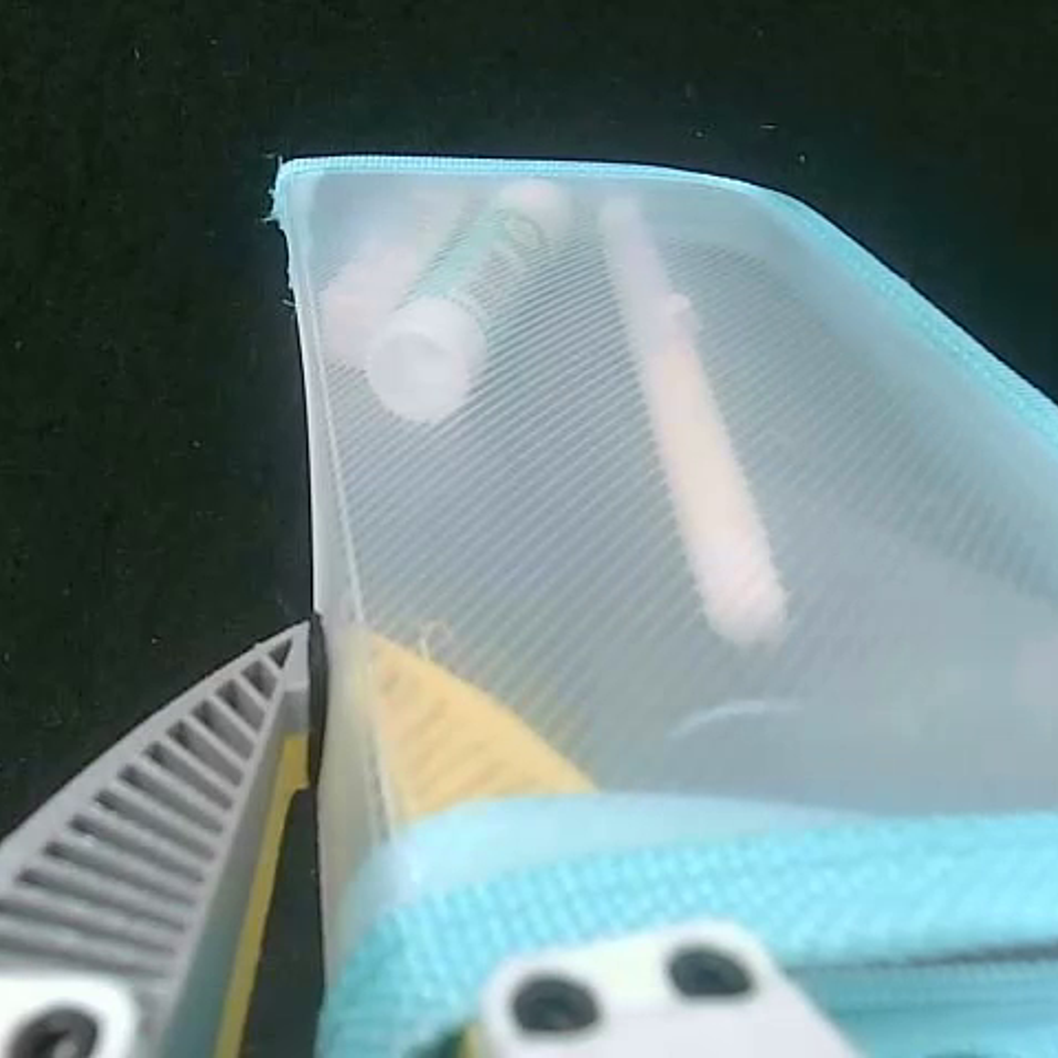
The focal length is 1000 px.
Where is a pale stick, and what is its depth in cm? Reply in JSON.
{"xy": [695, 455], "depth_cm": 23.2}
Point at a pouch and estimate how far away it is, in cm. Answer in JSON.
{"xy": [629, 574], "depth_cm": 22.2}
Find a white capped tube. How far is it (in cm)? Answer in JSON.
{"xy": [426, 353], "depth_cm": 23.8}
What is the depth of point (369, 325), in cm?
23.9
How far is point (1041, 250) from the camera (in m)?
0.255
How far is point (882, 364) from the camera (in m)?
0.246
